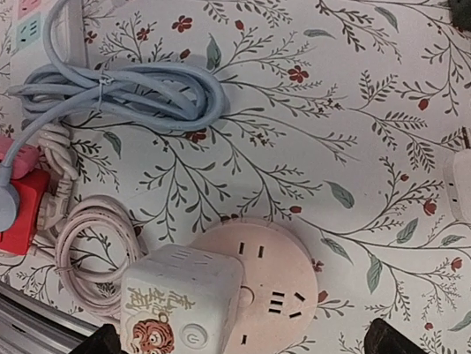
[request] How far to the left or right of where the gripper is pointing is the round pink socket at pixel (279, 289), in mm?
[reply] right 26 millimeters
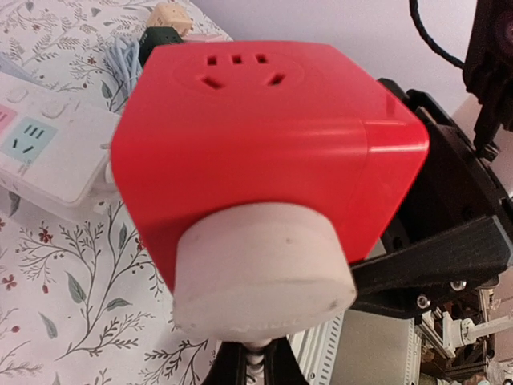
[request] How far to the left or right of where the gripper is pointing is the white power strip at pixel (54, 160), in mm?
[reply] left 125 millimeters
